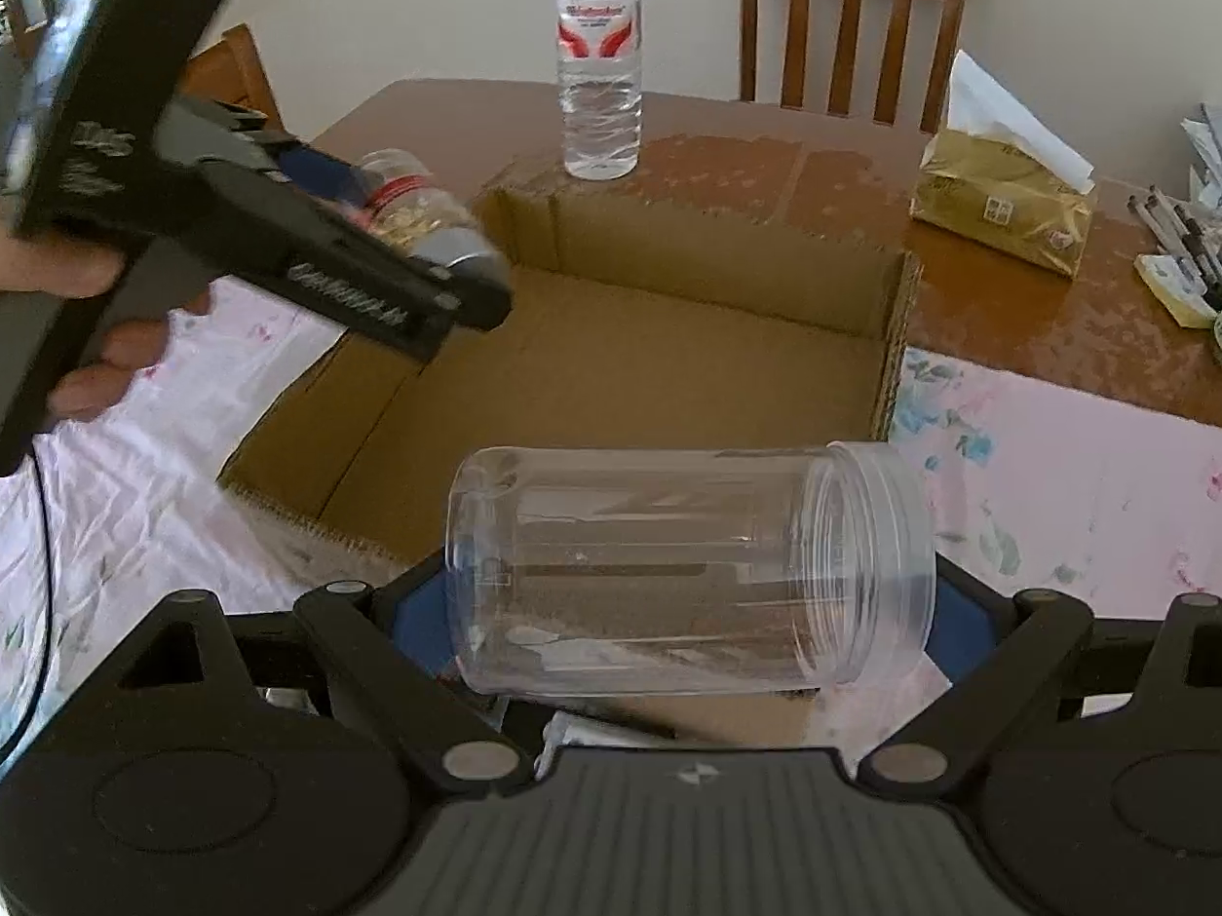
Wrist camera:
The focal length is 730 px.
A gripper closing on the frosted translucent plastic container at (x=599, y=569) needs an opening of about 4.2 centimeters.
Comparing the frosted translucent plastic container at (x=599, y=569) with the cardboard box at (x=659, y=324), the nearer to the camera is the frosted translucent plastic container.
